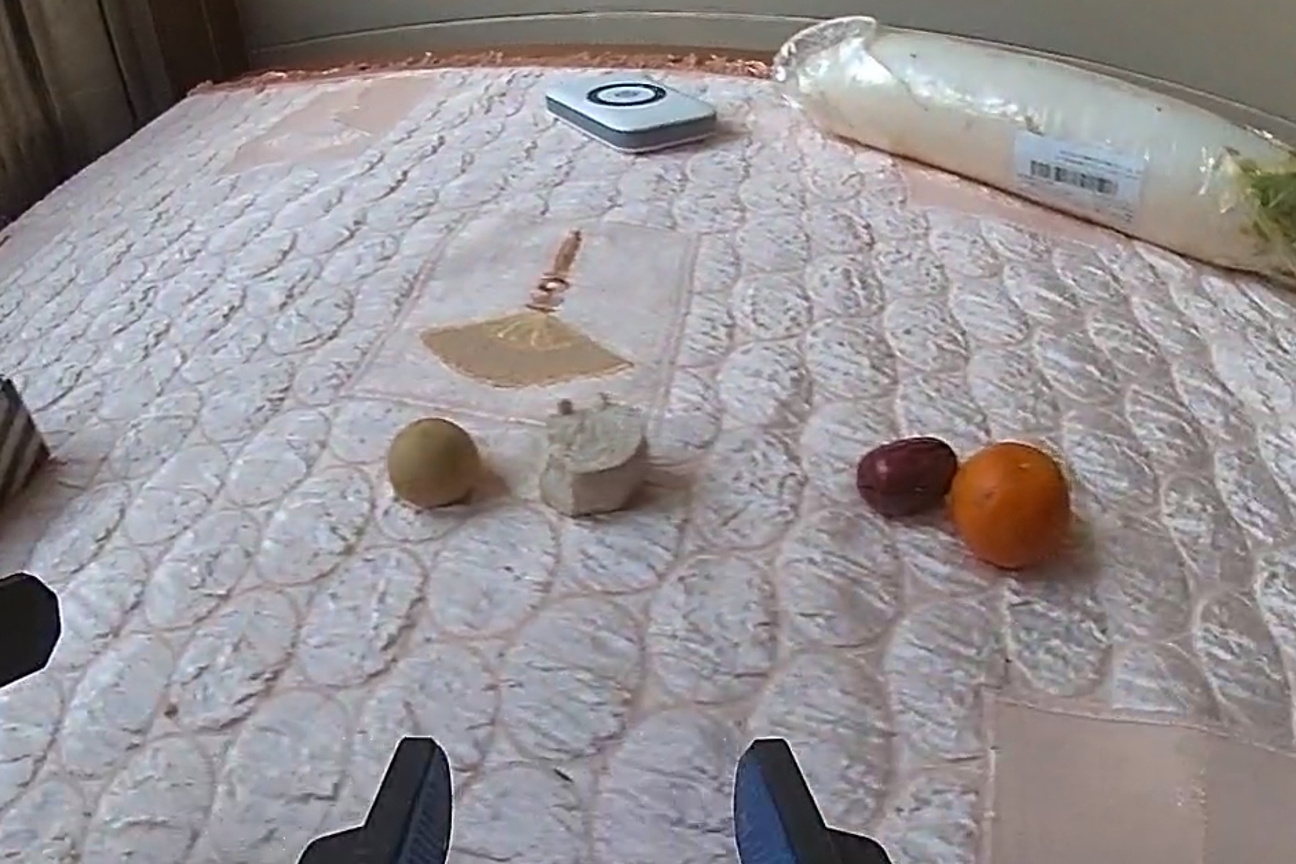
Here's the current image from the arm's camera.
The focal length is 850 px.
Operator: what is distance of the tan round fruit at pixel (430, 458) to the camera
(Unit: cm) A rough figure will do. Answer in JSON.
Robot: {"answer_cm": 22}
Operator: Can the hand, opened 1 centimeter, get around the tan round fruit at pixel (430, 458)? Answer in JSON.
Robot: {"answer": false}
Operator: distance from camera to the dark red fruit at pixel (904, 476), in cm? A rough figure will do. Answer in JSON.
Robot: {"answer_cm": 20}
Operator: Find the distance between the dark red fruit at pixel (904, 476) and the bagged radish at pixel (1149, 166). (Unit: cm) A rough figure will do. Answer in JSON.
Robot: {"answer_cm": 23}
